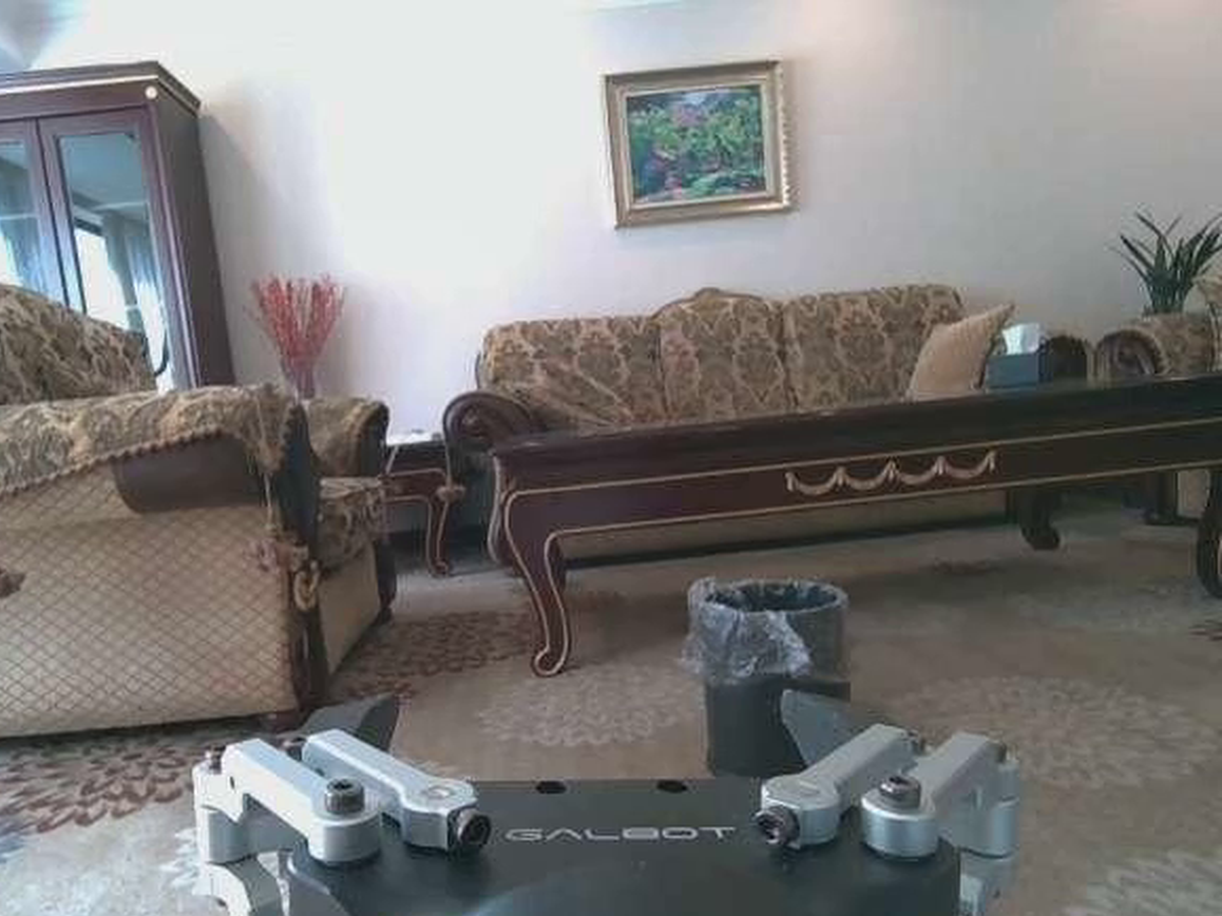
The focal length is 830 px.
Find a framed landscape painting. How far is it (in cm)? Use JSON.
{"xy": [695, 131], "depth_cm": 363.5}
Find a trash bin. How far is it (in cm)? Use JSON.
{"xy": [765, 638], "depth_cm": 113.6}
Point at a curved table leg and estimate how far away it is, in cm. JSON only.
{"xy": [1037, 505], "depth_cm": 245.6}
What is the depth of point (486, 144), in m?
3.642
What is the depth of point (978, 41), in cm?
361.5
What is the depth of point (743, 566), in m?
2.675
